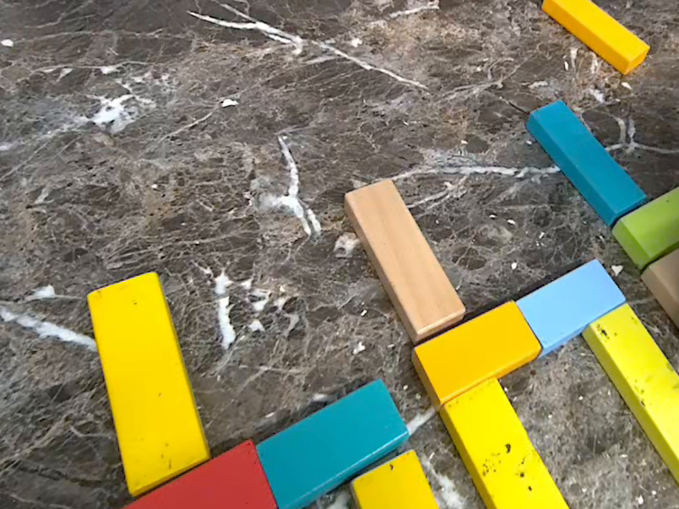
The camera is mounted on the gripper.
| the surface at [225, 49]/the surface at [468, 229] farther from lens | The surface at [225, 49] |
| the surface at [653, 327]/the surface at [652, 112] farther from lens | The surface at [652, 112] |
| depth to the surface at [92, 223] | 13.2 in |
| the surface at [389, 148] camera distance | 14.3 in |
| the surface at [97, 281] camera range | 12.5 in |
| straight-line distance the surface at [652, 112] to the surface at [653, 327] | 6.8 in |
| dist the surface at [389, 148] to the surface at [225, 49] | 5.1 in |
